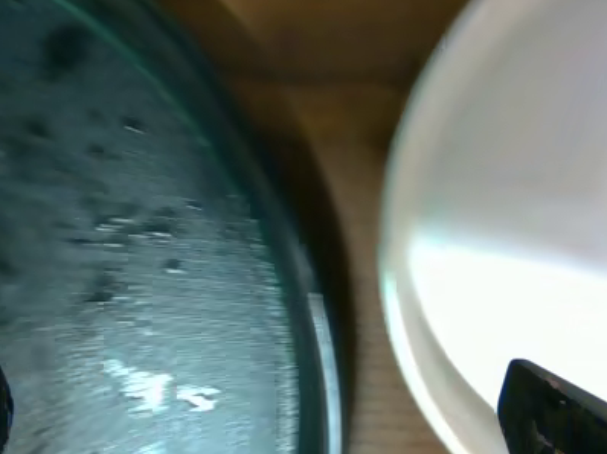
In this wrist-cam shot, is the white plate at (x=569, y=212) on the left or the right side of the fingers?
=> Right.
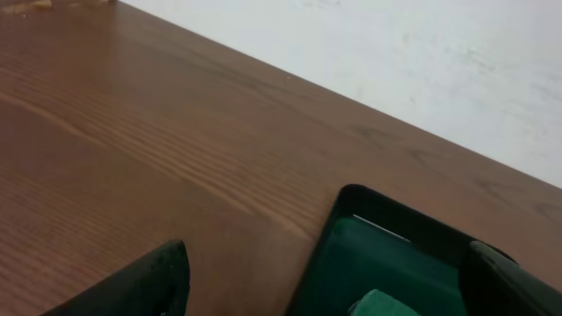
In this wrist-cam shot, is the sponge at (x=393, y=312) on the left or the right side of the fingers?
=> Right.
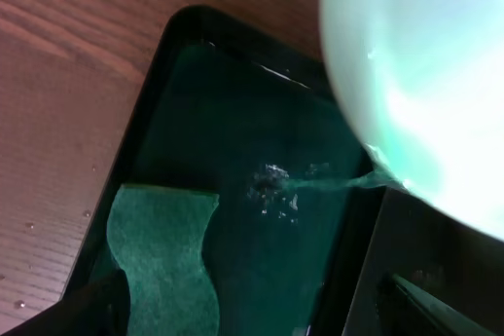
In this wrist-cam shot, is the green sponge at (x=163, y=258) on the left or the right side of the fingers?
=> Left.
